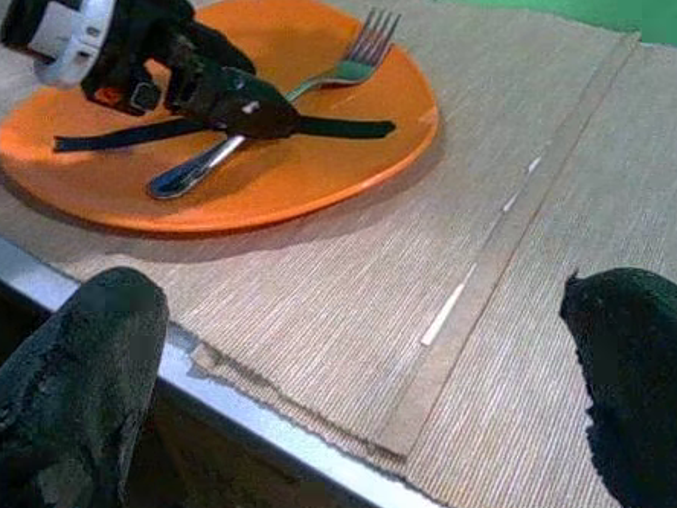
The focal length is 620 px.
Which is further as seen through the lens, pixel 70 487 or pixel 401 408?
pixel 401 408

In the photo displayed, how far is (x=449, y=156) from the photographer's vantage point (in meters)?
0.319

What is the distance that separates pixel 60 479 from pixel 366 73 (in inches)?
12.87

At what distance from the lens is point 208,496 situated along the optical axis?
68.0cm

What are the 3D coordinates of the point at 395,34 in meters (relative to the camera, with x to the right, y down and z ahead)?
(0.039, -0.151, 0.421)

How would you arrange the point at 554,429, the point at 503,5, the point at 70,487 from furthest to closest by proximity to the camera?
the point at 503,5 > the point at 554,429 > the point at 70,487

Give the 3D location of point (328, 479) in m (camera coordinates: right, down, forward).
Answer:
(-0.003, 0.075, 0.208)

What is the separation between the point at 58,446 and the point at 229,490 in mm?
593

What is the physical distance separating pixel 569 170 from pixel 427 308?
0.385ft

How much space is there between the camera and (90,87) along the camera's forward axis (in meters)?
0.269

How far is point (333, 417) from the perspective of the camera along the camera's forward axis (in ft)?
0.723

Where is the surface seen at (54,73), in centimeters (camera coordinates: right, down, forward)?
(-11.8, -7.4, 25.0)

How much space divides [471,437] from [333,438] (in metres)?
0.047

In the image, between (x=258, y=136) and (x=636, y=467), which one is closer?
(x=636, y=467)

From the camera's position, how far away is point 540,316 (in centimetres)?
24.8

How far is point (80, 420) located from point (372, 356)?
0.176 m

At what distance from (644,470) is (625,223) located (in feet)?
0.743

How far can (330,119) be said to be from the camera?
0.326 m

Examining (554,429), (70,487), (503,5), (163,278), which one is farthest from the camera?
(503,5)

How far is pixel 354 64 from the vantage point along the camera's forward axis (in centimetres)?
36.8

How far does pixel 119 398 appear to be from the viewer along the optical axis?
0.079 metres

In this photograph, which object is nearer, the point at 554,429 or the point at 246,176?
the point at 554,429

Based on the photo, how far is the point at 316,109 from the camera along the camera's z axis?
342mm
